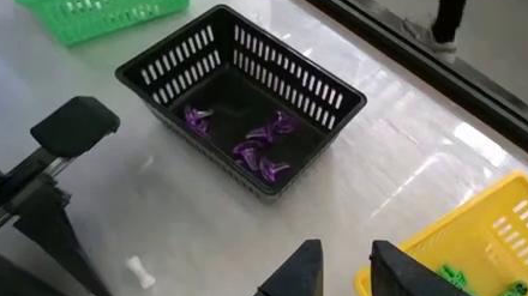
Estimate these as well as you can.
In the plane at right angles to the fingers, the tool must move to align with the green basket @ (84, 11) by 0.21 meters left and 0.09 meters up.
The end effector points straight at the black basket @ (220, 67) after shifting 0.10 meters left and 0.04 meters up.
With respect to the fingers, the small purple trinket @ (270, 168) is located on the left.
From the lens, the green basket @ (84, 11) is about 0.33 meters away.
